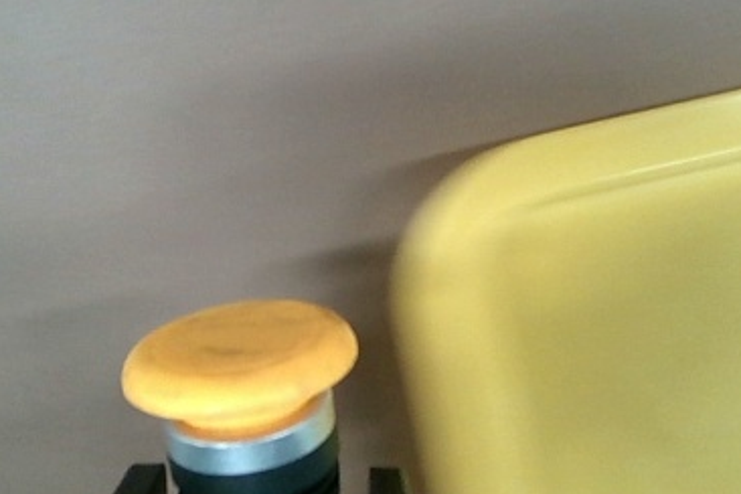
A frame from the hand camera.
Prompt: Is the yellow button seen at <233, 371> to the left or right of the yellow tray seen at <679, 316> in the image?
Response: left

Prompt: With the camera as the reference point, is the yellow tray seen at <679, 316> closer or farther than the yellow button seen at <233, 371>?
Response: farther

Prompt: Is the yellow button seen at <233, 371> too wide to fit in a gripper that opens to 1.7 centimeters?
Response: yes

